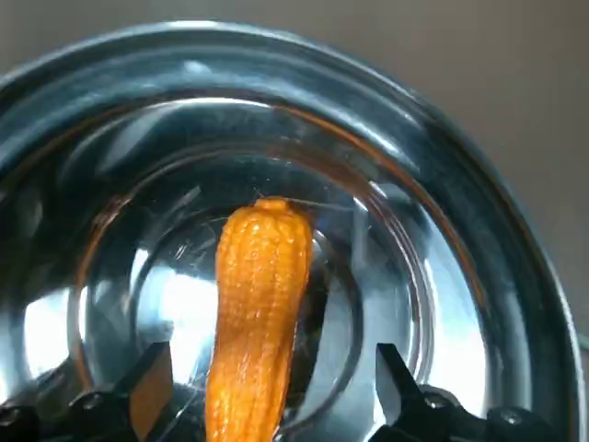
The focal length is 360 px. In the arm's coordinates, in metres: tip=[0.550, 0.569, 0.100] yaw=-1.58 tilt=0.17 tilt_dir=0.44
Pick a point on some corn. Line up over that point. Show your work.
Corn: pixel (257, 305)
Spot straight below the gripper: (281, 335)
Error right in the image ≈ -0.012 m
Error up in the image ≈ 0.015 m
Image right, in the arm's axes = (cos(yaw), sin(yaw)) = (cos(-1.58), sin(-1.58)) = (-0.009, -1.000)
Image up, in the arm's axes = (-sin(yaw), cos(yaw)) = (1.000, -0.009)
Move = error right * image right + error up * image up = -0.012 * (-0.009, -1.000) + 0.015 * (1.000, -0.009) = (0.015, 0.012) m
New position = tip + move = (0.550, 0.569) + (0.015, 0.012) = (0.565, 0.581) m
Distance to move = sqrt(0.015^2 + 0.012^2) = 0.019 m
Lined up before moving (within 0.02 m)? 0.019 < 0.02, so yes
